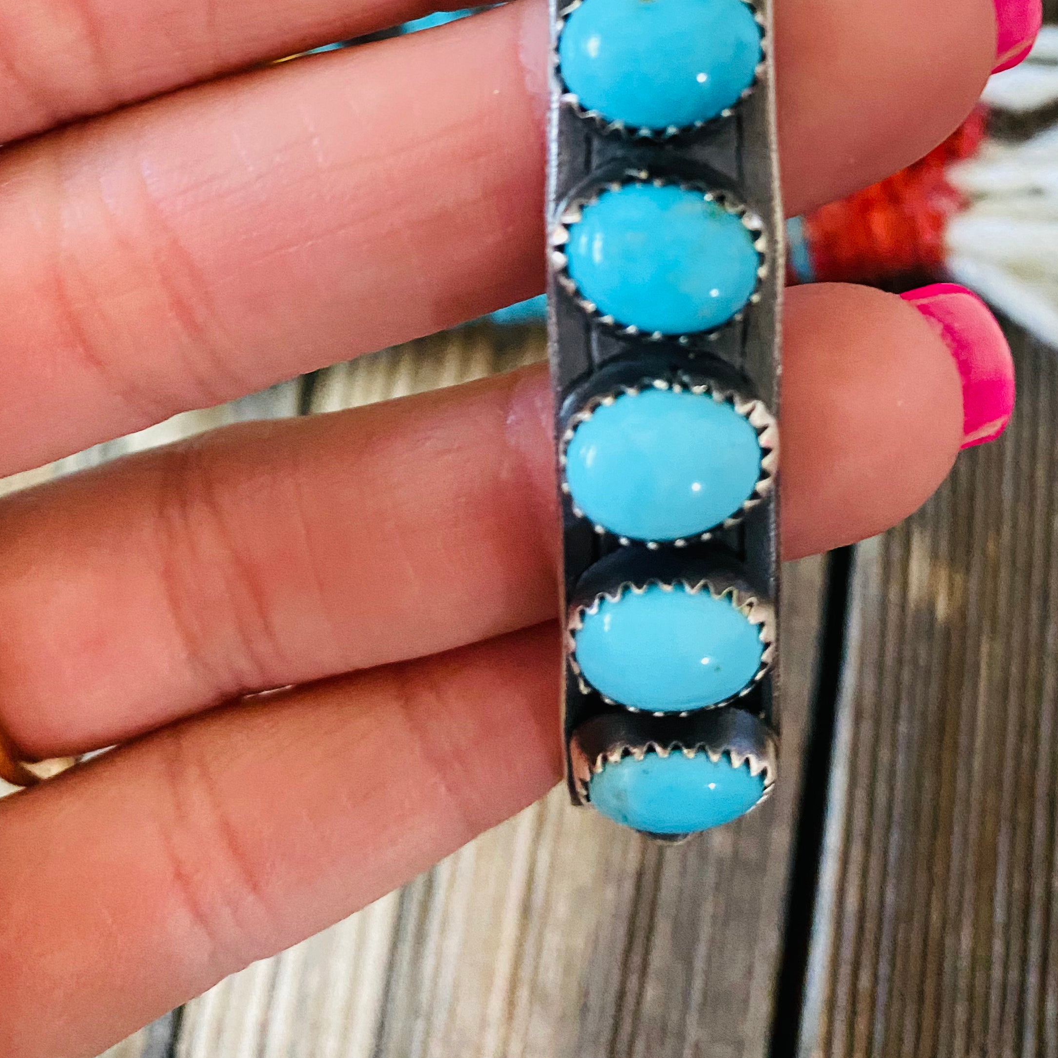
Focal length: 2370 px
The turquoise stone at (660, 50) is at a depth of 14.7 centimetres.
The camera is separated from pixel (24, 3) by 16.0 centimetres.
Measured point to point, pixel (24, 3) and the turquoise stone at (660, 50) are 4.4 centimetres apart.
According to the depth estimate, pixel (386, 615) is 16.5 centimetres from the camera.
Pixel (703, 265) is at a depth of 14.8 centimetres.
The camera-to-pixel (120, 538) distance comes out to 16.7 centimetres.
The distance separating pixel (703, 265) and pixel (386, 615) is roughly 3.7 centimetres.
